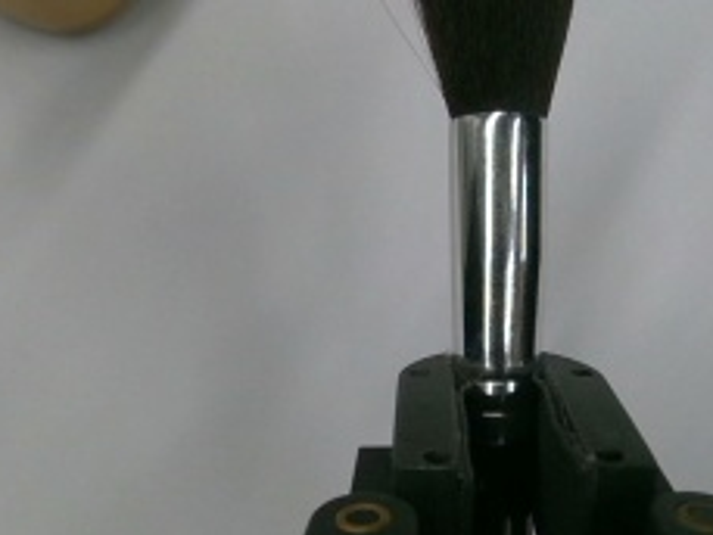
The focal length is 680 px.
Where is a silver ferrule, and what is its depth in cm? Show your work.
Position in the image: (496, 135)
Opposite edges: (498, 113), (498, 393)
Apparent span = 393 - 113 = 280 px
Physical span ≈ 3.3 cm
Depth = focal length × physical span / apparent span = 680 × 3.3 / 280 = 8.0 cm
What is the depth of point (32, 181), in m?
0.183
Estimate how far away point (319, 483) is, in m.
0.165
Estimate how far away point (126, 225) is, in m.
0.179
